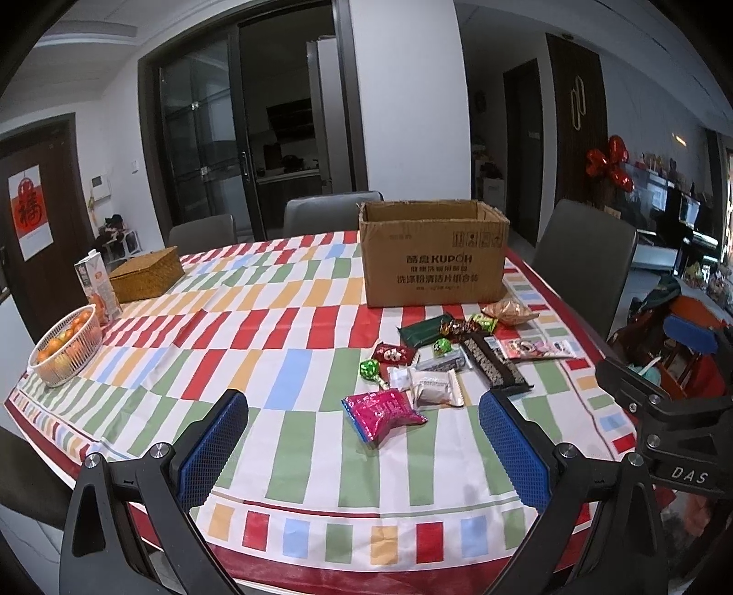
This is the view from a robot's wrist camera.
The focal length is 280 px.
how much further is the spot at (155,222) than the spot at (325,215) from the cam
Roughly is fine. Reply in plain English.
By about 66 centimeters.
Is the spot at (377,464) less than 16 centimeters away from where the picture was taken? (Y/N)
N
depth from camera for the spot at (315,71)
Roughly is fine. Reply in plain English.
Estimated at 127 centimeters.
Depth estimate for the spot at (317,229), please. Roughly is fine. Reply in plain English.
About 95 centimeters.
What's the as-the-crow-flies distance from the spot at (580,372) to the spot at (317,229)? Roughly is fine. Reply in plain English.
Looks like 88 centimeters.
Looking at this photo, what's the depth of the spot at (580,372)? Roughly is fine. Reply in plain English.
Depth: 29 centimeters.
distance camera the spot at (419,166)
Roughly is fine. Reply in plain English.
Roughly 138 centimeters.
